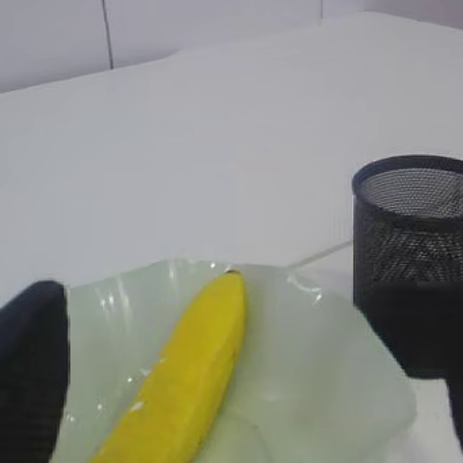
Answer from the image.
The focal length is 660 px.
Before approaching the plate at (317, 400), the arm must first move 0.034 m right and 0.175 m down.
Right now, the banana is 0.207 m from the gripper tips.
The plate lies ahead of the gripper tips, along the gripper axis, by 0.179 m.
